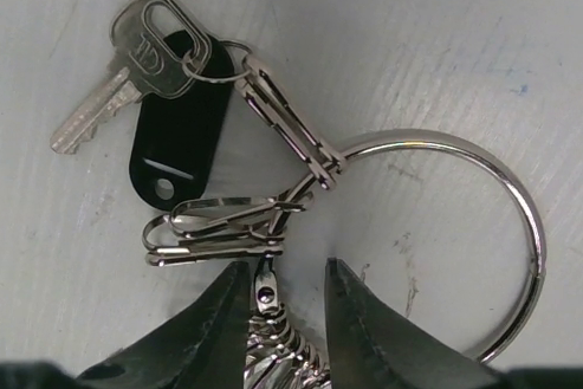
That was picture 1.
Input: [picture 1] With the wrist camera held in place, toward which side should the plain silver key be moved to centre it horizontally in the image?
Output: Right
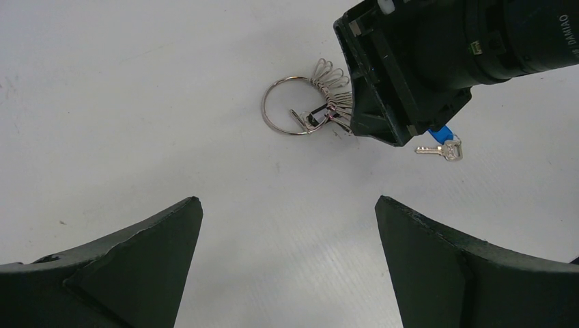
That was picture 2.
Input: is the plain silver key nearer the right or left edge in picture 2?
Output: Right
